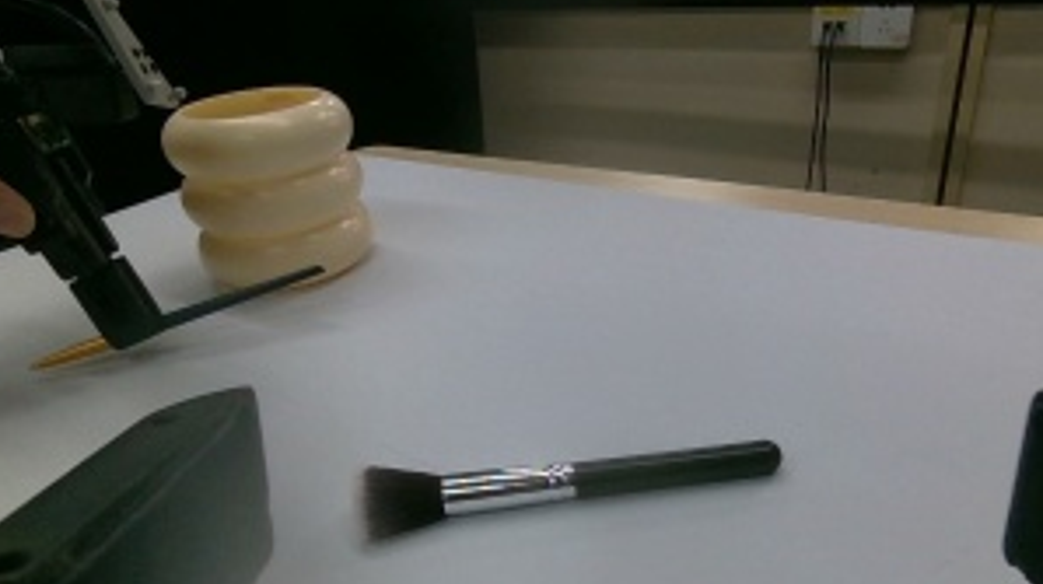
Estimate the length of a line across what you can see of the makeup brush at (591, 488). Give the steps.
Physical size ≈ 13.6 cm
Opposite edges: (364, 504), (752, 478)
Size in pixels = sqrt((752 - 364)^2 + (504 - 478)^2) = 389 px
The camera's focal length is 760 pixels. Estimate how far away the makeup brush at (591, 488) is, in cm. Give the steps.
Depth = focal length * physical size / size in pixels = 760 * 13.6 / 389 = 26.6 cm
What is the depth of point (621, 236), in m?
0.477
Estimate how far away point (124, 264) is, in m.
0.360
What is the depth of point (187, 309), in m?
0.383
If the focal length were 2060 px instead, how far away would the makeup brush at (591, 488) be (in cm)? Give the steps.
Depth = focal length * physical size / size in pixels = 2060 * 13.6 / 389 = 72.0 cm
